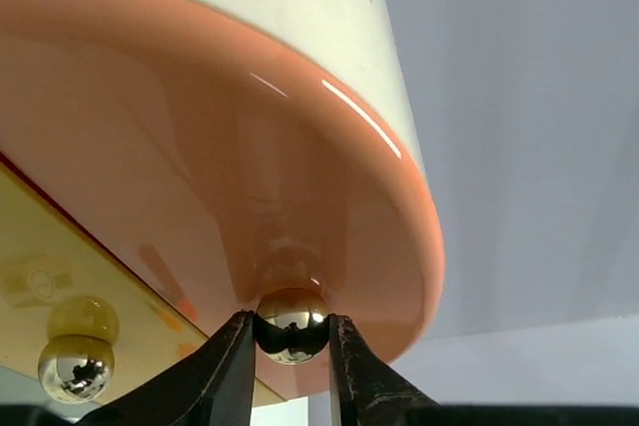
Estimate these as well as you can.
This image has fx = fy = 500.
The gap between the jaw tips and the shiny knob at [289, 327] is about 1.1 centimeters.
